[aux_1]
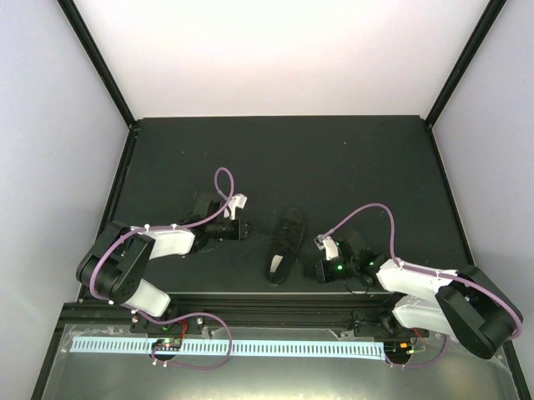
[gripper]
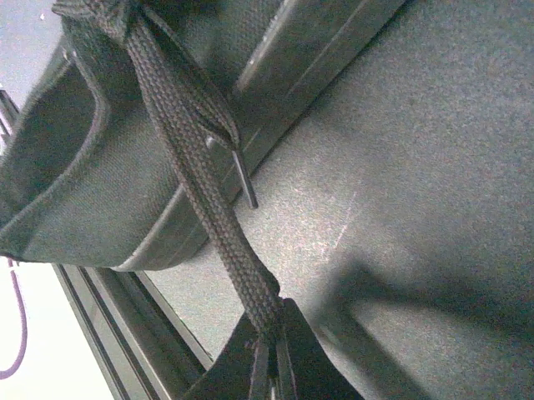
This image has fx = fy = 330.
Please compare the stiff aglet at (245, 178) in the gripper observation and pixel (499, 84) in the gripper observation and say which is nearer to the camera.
pixel (499, 84) in the gripper observation
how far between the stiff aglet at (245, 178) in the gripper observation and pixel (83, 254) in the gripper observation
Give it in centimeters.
7.2
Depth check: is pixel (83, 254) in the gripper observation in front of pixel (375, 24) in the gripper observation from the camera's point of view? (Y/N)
N
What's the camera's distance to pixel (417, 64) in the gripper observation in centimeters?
8.0
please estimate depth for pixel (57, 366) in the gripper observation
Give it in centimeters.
29.1
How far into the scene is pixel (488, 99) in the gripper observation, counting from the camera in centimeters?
7.0
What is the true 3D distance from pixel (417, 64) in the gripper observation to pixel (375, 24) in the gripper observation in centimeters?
1.5
